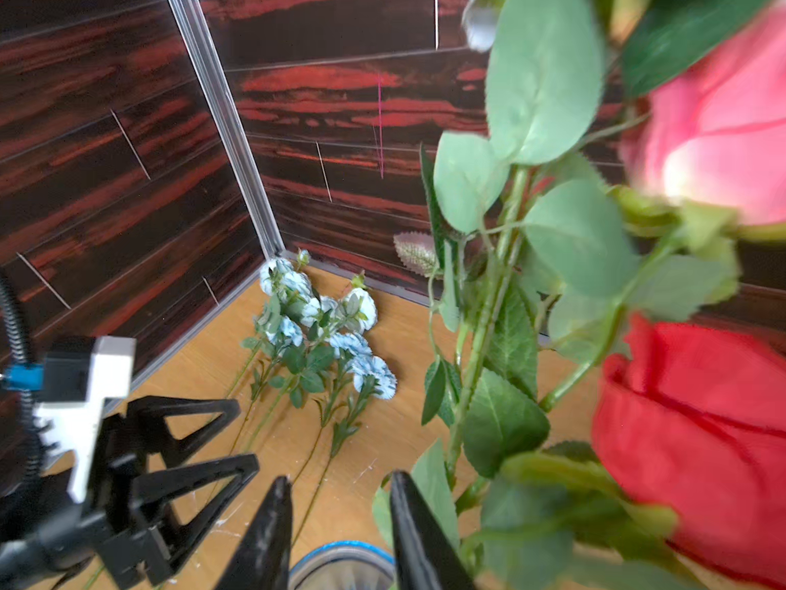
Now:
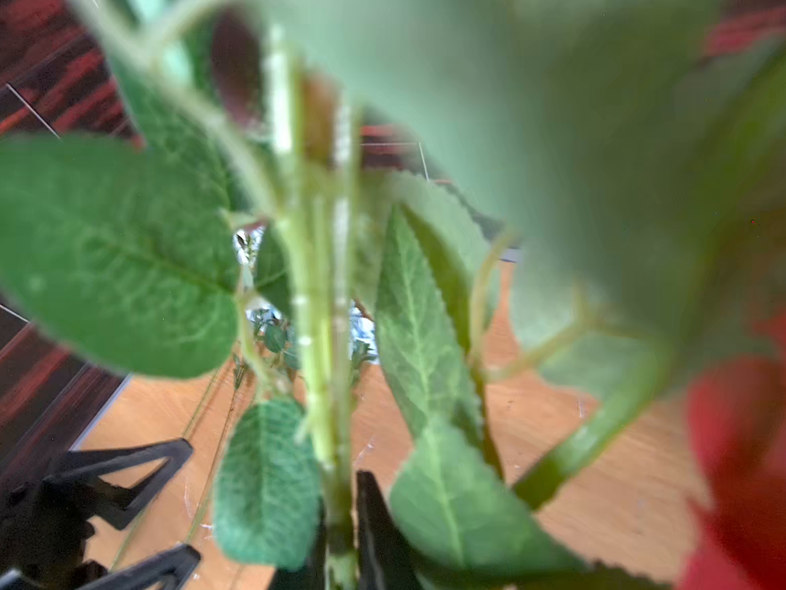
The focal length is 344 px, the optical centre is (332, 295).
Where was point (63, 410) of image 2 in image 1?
hidden
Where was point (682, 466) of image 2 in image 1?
hidden
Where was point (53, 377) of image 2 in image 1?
hidden
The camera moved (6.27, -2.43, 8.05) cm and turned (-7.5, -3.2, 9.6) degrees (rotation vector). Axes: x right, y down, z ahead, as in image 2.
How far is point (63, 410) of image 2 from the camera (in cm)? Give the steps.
Match in image 1: hidden, so can't triangulate
Depth by eye ≈ 62.6 cm
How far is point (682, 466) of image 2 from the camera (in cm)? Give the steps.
Match in image 1: hidden, so can't triangulate
Depth by eye ≈ 29.1 cm
